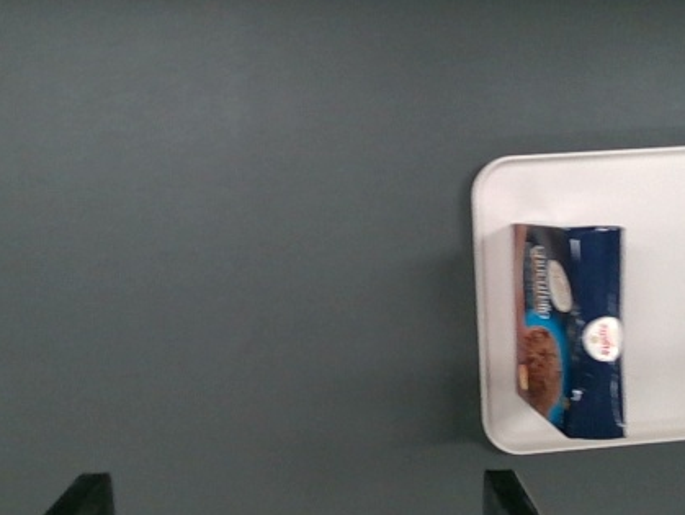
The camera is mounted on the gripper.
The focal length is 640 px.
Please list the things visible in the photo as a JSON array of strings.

["tray", "food carton", "two gripper fingertips", "flat surface"]

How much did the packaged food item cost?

The photo does not show what the packaged food item cost, so I cannot tell.

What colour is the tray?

The tray is white.

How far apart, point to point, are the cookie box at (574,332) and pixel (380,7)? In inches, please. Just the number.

10.5

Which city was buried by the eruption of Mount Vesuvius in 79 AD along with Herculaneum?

The city of Pompeii was buried by that eruption.

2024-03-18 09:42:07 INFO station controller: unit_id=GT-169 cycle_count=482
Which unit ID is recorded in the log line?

GT-169

